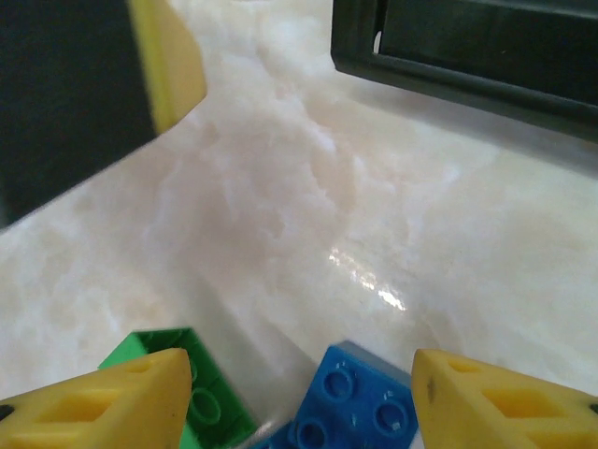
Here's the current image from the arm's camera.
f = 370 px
Reading this image like a line of Arabic text, which would you reach first, the green lego @ (x=219, y=421) or the blue brick @ (x=358, y=406)? -> the blue brick
With pixel x growing to the right, is the x of the green lego @ (x=219, y=421) minus the x of the blue brick @ (x=358, y=406) positive or negative? -> negative
